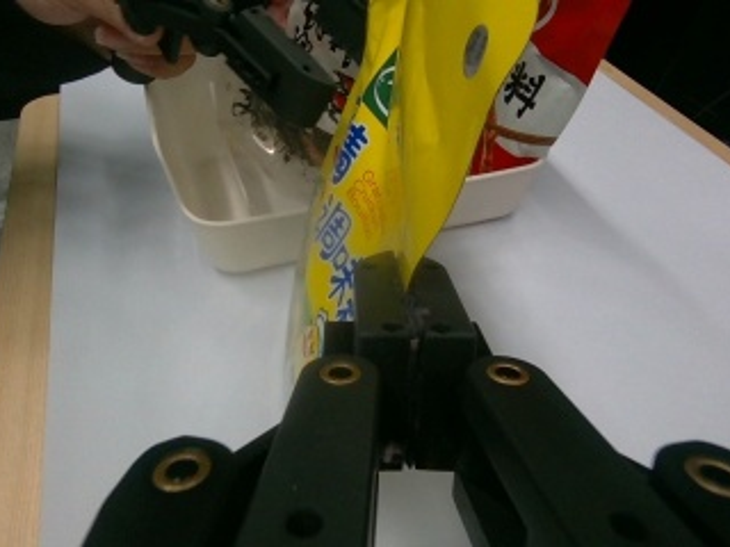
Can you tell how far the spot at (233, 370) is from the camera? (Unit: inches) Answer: 10.1
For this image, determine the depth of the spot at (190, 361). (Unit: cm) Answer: 25.8
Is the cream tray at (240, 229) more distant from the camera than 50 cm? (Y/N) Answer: N
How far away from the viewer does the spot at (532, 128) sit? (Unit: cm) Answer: 28.5
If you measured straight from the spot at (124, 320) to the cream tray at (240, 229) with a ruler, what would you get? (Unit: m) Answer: 0.087
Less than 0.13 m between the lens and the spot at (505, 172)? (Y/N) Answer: N
